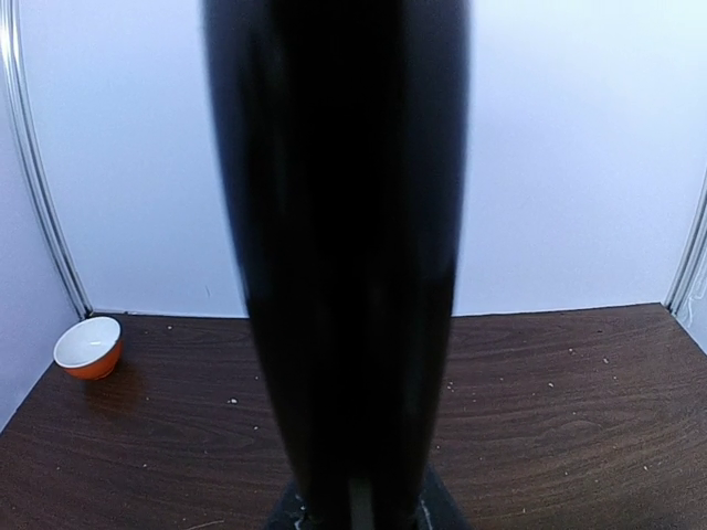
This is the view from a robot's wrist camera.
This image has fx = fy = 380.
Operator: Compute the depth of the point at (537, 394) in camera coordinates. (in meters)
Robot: roughly 0.423 m
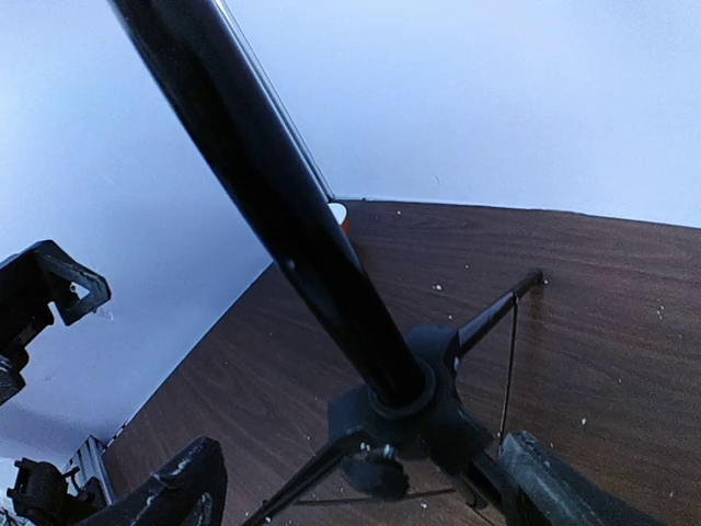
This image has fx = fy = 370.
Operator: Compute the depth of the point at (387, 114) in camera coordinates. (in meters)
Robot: roughly 0.575 m
